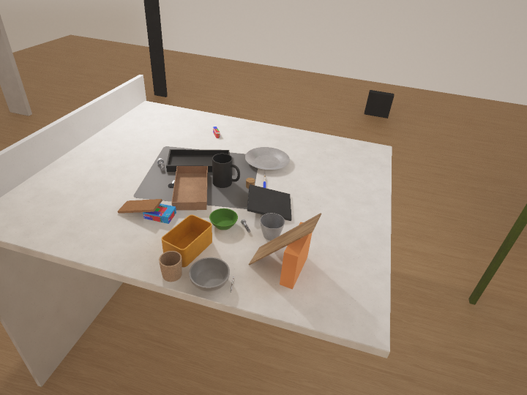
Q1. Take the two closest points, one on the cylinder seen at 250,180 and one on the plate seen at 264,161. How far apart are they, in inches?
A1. 3.4

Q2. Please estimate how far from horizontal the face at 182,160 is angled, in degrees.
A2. 0

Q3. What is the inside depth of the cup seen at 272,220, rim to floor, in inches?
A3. 2.3

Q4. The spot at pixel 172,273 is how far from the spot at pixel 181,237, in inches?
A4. 6.6

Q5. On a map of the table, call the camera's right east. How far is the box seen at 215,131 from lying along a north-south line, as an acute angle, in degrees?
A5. 23

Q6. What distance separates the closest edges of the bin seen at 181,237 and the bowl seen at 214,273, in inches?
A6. 1.2

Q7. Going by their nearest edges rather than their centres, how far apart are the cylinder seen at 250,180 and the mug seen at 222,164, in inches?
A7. 1.1

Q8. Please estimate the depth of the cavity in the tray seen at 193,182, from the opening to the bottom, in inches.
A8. 1.3

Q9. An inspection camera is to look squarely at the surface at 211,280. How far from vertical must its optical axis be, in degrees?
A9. 0

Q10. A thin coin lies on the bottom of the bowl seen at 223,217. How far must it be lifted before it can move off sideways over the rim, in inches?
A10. 0.9

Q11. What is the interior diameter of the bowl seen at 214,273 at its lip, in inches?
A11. 4.0

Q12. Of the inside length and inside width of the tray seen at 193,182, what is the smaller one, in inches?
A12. 4.4

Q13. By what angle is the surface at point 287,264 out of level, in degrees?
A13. 90

